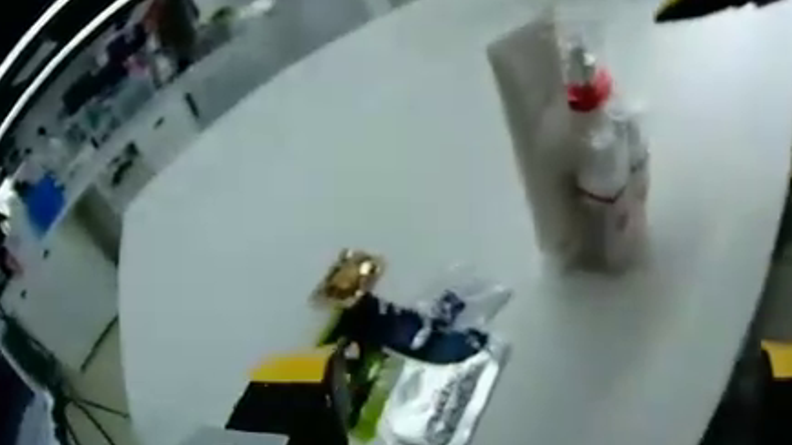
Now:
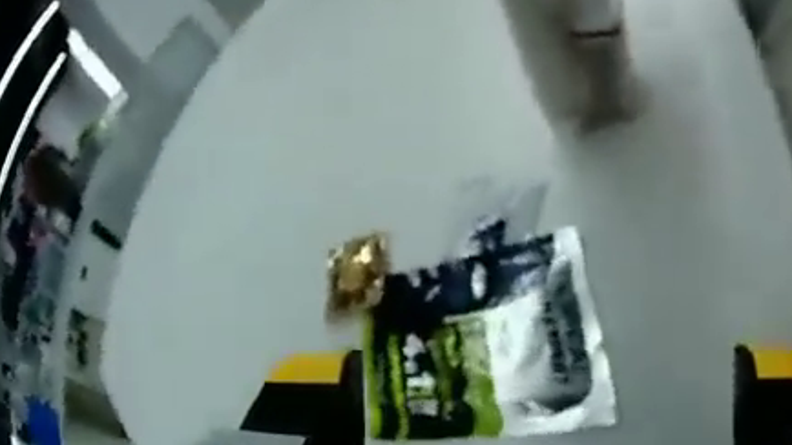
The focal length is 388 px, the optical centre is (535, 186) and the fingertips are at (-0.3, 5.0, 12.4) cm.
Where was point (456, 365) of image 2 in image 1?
[370, 380]
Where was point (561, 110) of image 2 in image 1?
[552, 243]
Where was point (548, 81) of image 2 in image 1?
[546, 216]
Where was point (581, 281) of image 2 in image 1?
[486, 380]
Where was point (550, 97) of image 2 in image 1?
[545, 229]
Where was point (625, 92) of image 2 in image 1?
[614, 251]
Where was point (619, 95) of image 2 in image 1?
[607, 252]
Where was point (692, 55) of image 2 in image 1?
[707, 224]
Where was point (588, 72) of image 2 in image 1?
[583, 224]
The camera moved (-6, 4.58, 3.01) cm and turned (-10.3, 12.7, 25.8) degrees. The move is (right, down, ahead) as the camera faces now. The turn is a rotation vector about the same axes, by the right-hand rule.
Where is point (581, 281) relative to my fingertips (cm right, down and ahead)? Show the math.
In image 1: (486, 380)
Lens distortion: noticeable, but triangulation still works here
Corrected for the turn = (486, 380) rotated by (10.3, -12.7, -25.8) degrees = (477, 325)
Shift in x = 477 - 581 = -104 px
Pixels from centre = 477 - 535 = -58 px
Depth = (focal length * move right - pixels from centre * move ahead) / shift = (388 * (-6) - (-58) * 3.01) / (-104) = (-2328 - (-174.58)) / (-104) = -2153.42 / (-104) = 20.7 cm
Right of the camera: about 2.5 cm
Down from the camera: about 5.3 cm
From the fingertips = (right, down, depth) - fingertips = (2.5, 5.3, 20.7) - (-0.3, 5.0, 12.4) = (2.8, 0.3, 8.3) cm
Would closing now pinch that exact spot? no
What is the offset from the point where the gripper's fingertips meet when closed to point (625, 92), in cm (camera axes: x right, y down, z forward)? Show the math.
In image 1: (614, 251)
Lens distortion: small
Corrected for the turn = (614, 251) rotated by (10.3, -12.7, -25.8) degrees = (534, 161)
Shift in x = 534 - 625 = -91 px
Pixels from centre = 534 - 535 = -1 px
Depth = (focal length * move right - pixels from centre * move ahead) / shift = (388 * (-6) - (-1) * 3.01) / (-91) = (-2328 - (-3.01)) / (-91) = -2324.99 / (-91) = 25.5 cm
Right of the camera: about 6.1 cm
Down from the camera: about -6.4 cm
From the fingertips = (right, down, depth) - fingertips = (6.1, -6.4, 25.5) - (-0.3, 5.0, 12.4) = (6.4, -11.4, 13.1) cm
Would closing now pinch that exact spot? no
